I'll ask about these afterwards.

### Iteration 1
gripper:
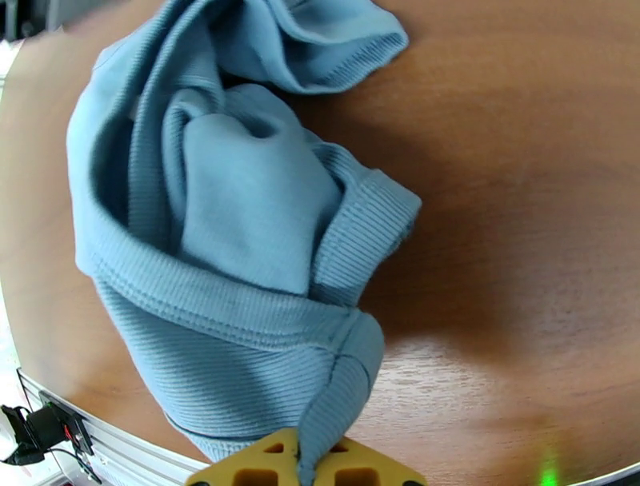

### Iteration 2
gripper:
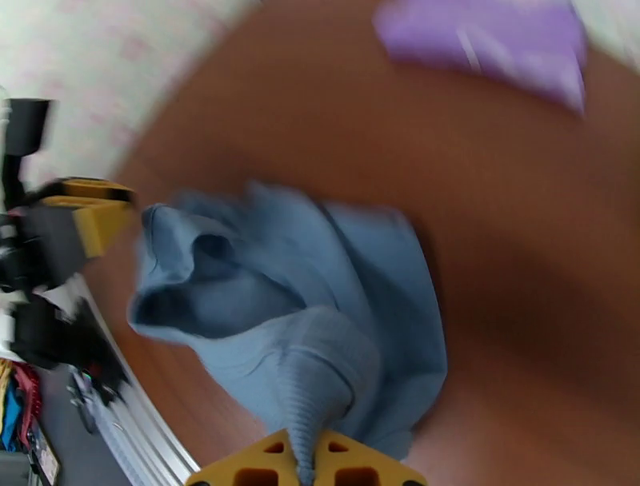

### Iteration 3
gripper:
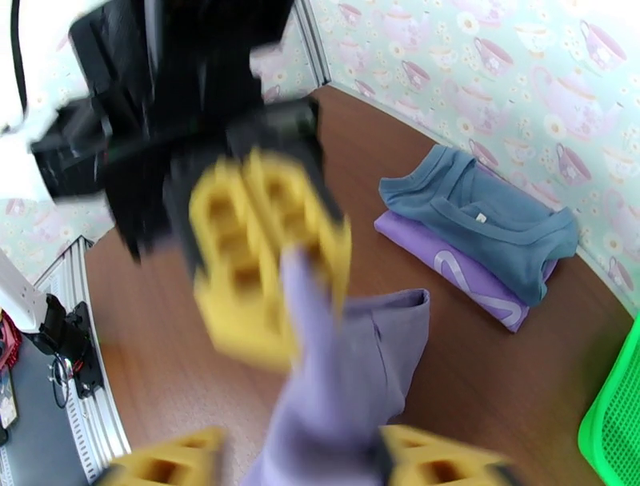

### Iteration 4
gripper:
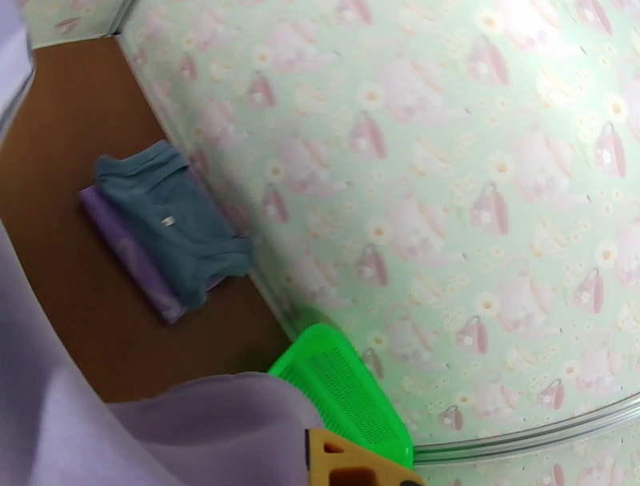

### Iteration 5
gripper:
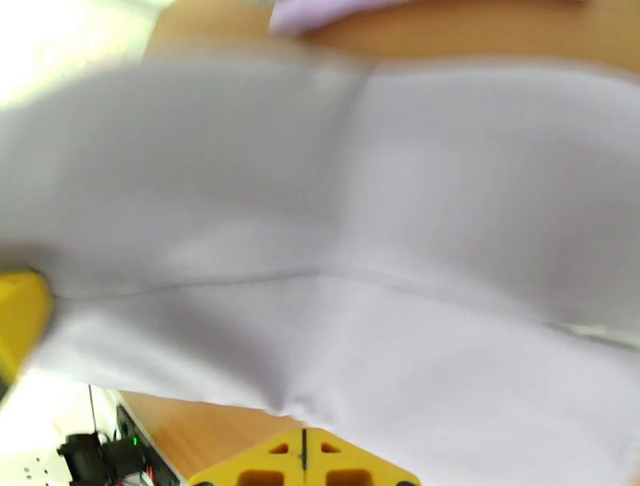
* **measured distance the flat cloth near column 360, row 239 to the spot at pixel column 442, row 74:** 11.3 cm.
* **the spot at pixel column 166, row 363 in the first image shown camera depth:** 8.9 cm.
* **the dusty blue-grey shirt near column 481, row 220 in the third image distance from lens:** 37.9 cm.
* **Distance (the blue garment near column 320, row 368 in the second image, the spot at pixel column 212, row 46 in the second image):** 65.2 cm.
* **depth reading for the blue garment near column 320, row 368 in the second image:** 8.7 cm.
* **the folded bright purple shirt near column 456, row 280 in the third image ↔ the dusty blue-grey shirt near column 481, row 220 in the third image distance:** 8.2 cm.
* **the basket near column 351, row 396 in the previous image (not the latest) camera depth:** 59.3 cm.
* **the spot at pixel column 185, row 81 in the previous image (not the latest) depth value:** 54.3 cm.
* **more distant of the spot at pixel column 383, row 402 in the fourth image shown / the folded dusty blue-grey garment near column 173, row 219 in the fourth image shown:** The spot at pixel column 383, row 402 in the fourth image shown.
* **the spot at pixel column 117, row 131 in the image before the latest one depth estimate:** 46.2 cm.
